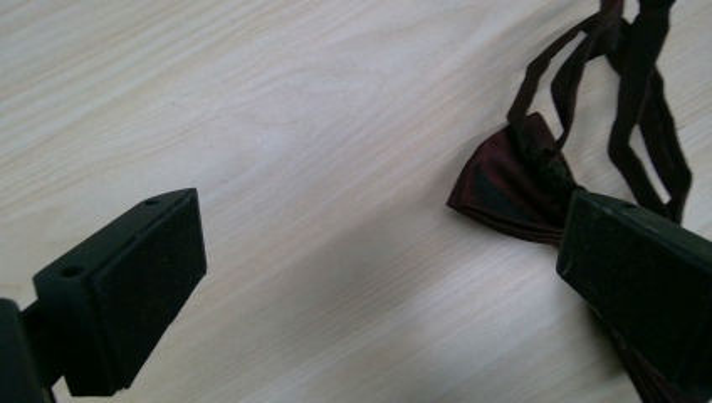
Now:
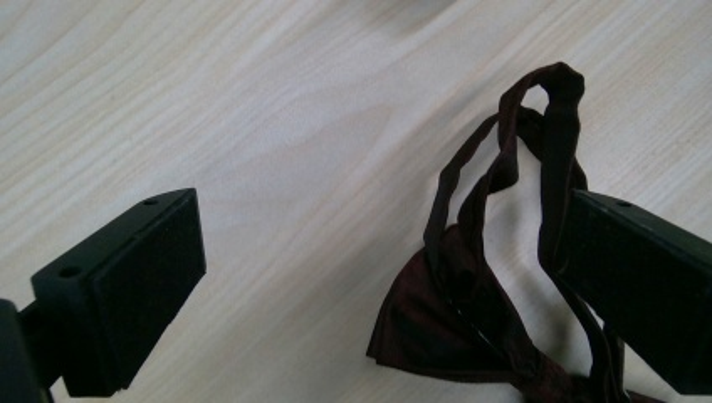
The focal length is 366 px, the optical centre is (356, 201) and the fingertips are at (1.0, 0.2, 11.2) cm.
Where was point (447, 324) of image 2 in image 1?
[521, 192]
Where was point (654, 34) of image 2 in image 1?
out of view
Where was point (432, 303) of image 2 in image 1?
[511, 167]
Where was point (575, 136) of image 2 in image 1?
[659, 44]
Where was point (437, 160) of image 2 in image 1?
[522, 59]
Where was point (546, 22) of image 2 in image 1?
out of view
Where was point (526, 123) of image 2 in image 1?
[613, 33]
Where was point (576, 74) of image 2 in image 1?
out of view
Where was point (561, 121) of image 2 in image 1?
[651, 28]
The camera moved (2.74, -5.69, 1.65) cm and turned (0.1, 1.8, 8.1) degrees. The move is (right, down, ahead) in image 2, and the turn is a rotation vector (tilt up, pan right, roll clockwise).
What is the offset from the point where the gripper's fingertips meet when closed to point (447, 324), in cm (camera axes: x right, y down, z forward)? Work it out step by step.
Same point in image 1: (521, 192)
Lens distortion: small
With the camera's turn undone = (521, 192) rotated by (-0.1, -1.8, -8.1) degrees = (505, 171)
Shift in y = 171 - 324 = -153 px
Pixels from centre = 171 - 201 = -30 px
Depth = (focal length * move down - pixels from centre * move ahead) / shift = (366 * (-5.69) - (-30) * 1.65) / (-153) = (-2082.54 - (-49.5)) / (-153) = -2033.04 / (-153) = 13.3 cm
Right of the camera = (x - centre x) * depth / focal length = (447 - 356) * 13.3 / 366 = 3.3 cm
Down from the camera = (y - centre y) * depth / focal length = (324 - 201) * 13.3 / 366 = 4.5 cm
Offset = (right, down, depth) - fingertips = (3.3, 4.5, 13.3) - (1.0, 0.2, 11.2) = (2.3, 4.3, 2.1) cm
Between the fingers? no
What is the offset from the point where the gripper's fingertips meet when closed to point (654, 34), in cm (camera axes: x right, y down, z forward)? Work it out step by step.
Same point in image 1: out of view, so can't triangulate
Depth ≈ 15.5 cm
Right of the camera ≈ 12.8 cm
Down from the camera ≈ -7.2 cm
Offset = (right, down, depth) - fingertips = (12.8, -7.2, 15.5) - (1.0, 0.2, 11.2) = (11.8, -7.4, 4.3) cm
Between the fingers? no
